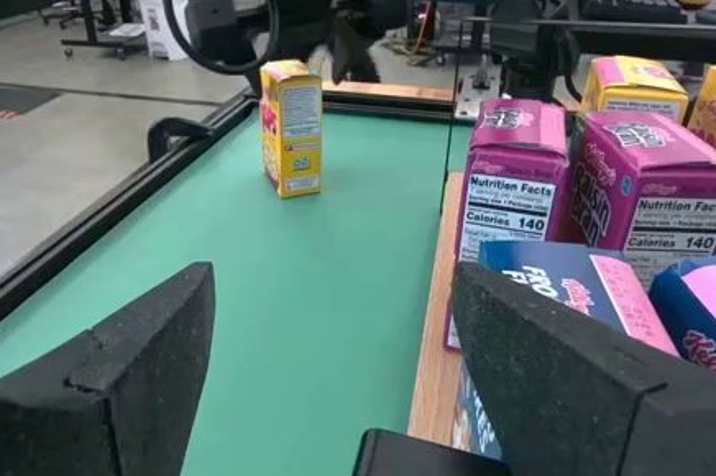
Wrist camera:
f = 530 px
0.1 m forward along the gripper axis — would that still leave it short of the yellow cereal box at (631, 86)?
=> yes
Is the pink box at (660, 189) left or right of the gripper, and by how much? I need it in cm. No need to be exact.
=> right by 14 cm
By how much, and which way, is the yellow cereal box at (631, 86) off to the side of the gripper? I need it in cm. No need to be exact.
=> right by 17 cm
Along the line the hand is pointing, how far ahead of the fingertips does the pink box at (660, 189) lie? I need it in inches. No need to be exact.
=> about 4 in
